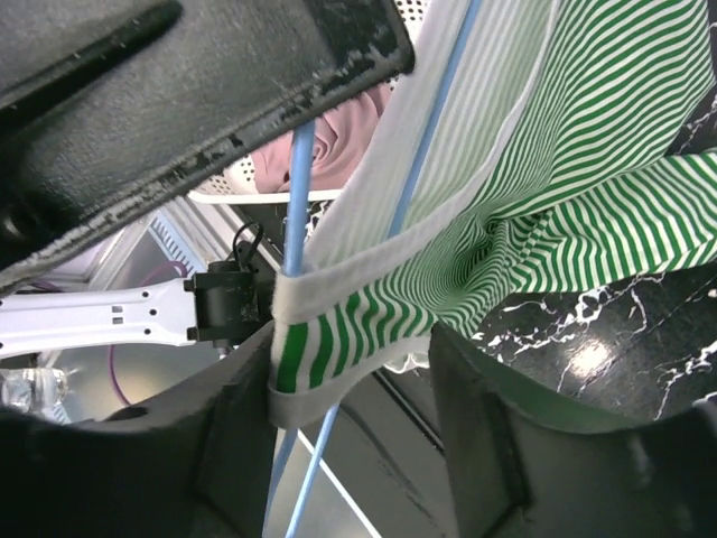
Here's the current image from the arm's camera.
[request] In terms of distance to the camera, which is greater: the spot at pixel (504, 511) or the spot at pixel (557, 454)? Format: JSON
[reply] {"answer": "spot at pixel (504, 511)"}
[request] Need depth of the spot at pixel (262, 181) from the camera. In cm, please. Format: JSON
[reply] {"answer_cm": 53.8}
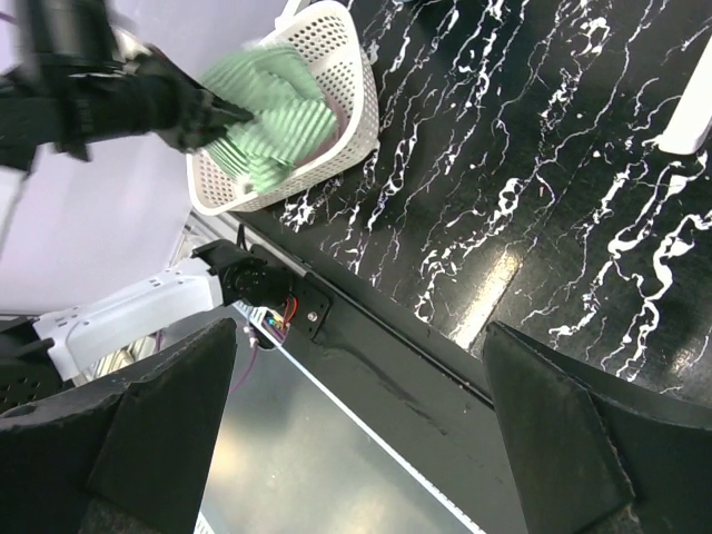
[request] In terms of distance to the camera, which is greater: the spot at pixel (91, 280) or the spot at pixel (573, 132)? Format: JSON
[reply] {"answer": "spot at pixel (91, 280)"}
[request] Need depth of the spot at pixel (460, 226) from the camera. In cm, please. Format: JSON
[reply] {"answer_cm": 53.4}
